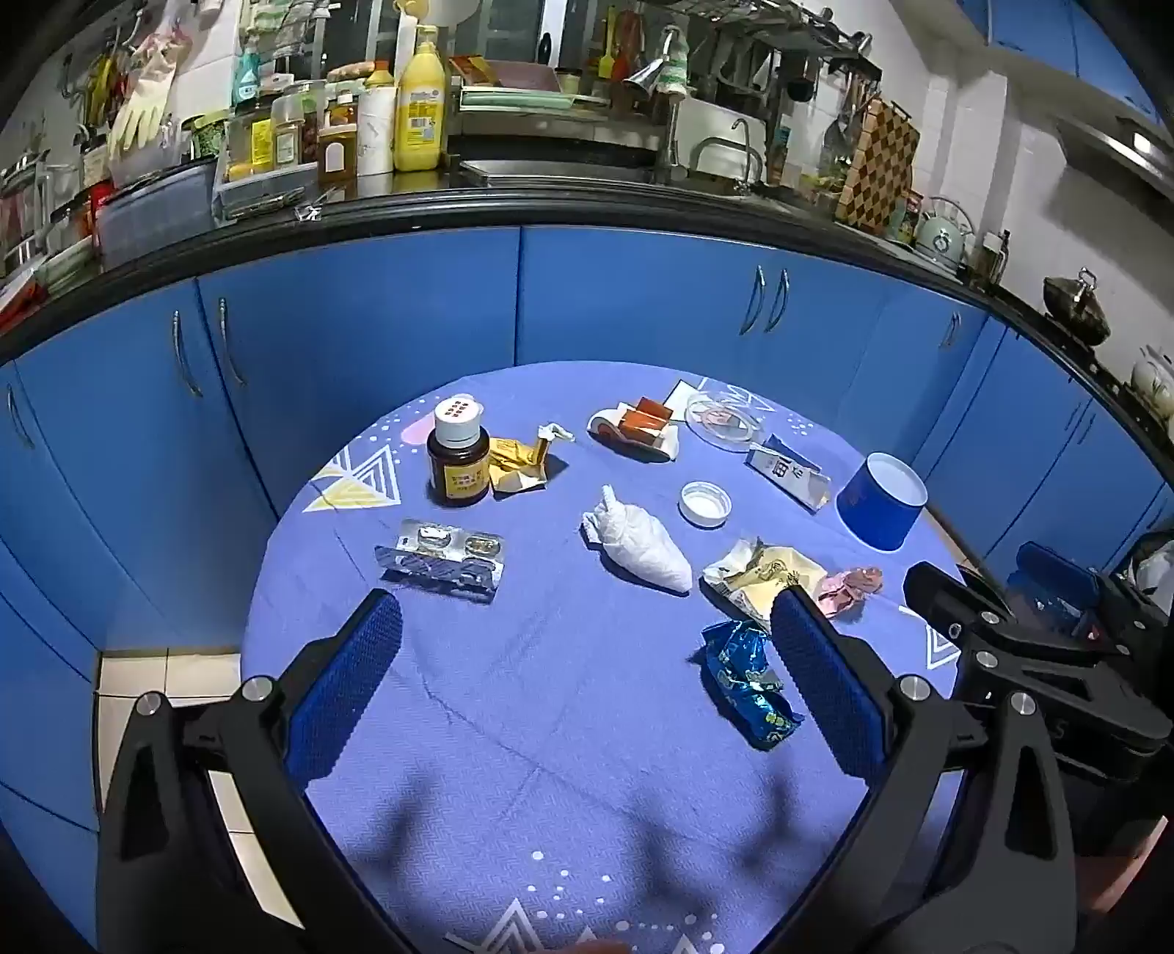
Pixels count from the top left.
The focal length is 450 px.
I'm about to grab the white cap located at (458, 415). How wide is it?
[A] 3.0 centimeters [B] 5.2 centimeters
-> [A] 3.0 centimeters
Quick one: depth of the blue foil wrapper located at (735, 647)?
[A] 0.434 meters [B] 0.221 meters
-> [B] 0.221 meters
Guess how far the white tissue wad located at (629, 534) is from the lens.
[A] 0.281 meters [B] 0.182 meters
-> [A] 0.281 meters
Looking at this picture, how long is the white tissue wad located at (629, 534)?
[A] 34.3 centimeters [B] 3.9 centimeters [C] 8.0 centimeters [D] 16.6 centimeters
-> [C] 8.0 centimeters
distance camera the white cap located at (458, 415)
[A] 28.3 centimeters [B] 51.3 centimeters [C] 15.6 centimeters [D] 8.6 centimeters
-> [A] 28.3 centimeters
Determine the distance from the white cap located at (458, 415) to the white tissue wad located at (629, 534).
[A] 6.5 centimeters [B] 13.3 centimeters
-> [B] 13.3 centimeters
